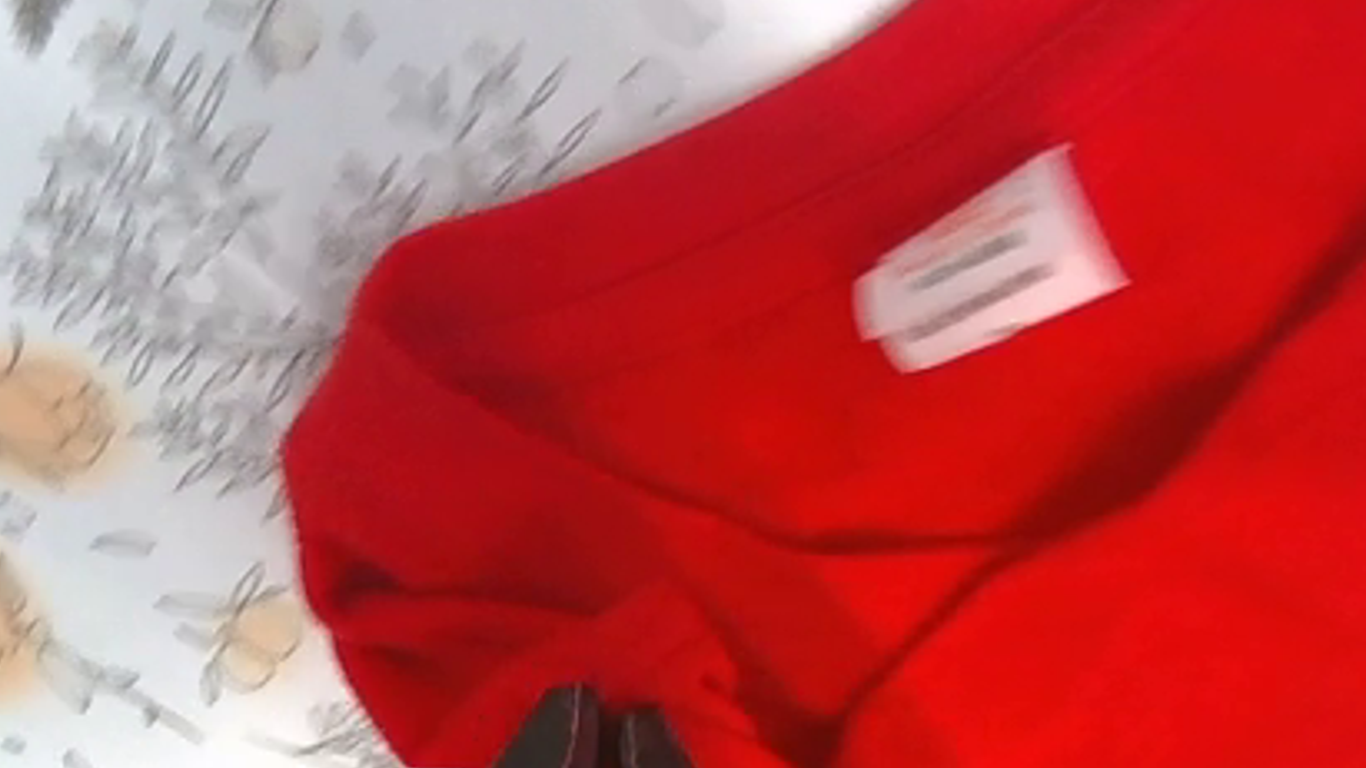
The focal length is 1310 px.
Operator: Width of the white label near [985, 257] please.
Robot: Around 1.8 cm across.
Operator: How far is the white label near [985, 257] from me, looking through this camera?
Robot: Maybe 17.0 cm.
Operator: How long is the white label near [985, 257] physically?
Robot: Looks like 3.3 cm.
